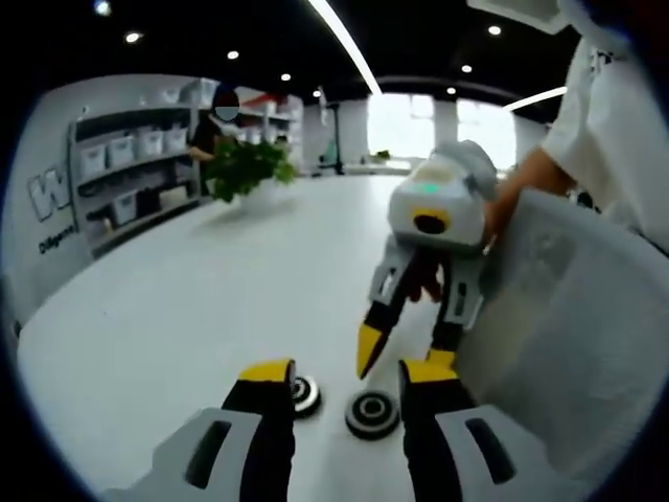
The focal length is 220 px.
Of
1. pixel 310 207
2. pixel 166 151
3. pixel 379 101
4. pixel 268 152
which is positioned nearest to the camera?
pixel 268 152

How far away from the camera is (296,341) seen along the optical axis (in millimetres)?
239

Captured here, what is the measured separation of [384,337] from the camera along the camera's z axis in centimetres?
17.7

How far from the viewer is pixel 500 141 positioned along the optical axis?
3577 mm

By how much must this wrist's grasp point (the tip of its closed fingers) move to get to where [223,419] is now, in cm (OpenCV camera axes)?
(-4.4, -0.3, -6.4)

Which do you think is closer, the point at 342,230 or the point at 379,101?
the point at 342,230

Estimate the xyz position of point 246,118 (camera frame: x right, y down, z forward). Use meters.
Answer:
(-1.436, -2.063, 2.645)

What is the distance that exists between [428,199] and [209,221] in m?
0.852

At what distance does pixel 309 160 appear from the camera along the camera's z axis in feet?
15.507

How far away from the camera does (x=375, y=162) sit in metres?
3.933

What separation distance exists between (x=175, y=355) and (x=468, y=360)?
350 millimetres

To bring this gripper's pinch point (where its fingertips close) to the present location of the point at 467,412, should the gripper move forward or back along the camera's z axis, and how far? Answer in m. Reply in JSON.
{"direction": "back", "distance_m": 0.063}

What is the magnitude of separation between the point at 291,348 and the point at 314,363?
0.034 m

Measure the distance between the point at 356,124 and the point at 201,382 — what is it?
531.2cm

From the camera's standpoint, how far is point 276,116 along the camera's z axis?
9.874 ft

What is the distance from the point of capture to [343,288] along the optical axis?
33.6 cm

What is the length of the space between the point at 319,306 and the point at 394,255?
0.145 metres

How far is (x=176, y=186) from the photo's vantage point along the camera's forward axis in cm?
203.9

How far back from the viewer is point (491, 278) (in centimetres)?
21.9

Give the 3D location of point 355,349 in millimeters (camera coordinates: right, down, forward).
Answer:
(15, 102, 227)

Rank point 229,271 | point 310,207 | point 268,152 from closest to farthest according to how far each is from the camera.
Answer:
1. point 229,271
2. point 268,152
3. point 310,207

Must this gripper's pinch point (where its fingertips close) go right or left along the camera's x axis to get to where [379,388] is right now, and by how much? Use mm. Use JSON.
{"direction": "right", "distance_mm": 32}

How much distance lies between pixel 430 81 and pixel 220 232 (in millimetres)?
4718

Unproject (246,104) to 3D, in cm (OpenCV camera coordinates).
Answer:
(-153.5, -244.1, 270.9)

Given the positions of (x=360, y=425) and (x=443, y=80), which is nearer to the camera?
(x=360, y=425)

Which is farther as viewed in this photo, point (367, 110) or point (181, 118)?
point (367, 110)

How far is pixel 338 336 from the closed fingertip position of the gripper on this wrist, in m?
0.135
